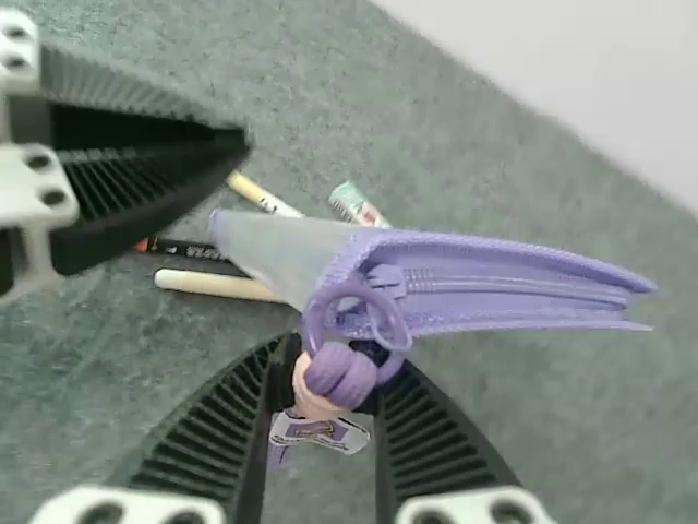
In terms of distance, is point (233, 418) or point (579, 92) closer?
point (233, 418)

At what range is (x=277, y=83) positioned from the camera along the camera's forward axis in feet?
1.309

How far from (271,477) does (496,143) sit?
349mm

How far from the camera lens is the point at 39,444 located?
24.1 centimetres

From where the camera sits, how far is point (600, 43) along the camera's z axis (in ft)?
1.440

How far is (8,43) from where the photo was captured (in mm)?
126

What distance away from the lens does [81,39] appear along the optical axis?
35.1cm

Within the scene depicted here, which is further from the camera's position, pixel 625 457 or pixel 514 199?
pixel 514 199

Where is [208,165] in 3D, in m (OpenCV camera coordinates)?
(-0.046, -0.030, 0.151)

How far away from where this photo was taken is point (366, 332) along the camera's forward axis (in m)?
0.109

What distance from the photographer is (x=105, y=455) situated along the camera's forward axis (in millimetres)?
249

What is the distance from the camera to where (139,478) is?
0.078 metres

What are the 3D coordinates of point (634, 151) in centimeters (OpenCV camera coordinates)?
(27.6, -11.2, 49.6)

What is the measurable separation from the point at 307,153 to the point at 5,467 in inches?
10.49

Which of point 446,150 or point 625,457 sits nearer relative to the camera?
point 625,457

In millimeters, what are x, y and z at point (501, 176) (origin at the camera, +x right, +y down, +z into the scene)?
(128, -78, 446)

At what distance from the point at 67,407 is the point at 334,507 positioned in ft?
0.495

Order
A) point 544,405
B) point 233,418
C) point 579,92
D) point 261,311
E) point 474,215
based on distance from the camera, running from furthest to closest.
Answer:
point 579,92
point 474,215
point 544,405
point 261,311
point 233,418

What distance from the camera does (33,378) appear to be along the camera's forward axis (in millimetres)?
253

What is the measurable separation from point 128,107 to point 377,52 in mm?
361

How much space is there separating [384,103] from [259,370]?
365 mm

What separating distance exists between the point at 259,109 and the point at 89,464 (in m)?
0.263

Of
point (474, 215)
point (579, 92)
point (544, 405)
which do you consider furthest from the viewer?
point (579, 92)
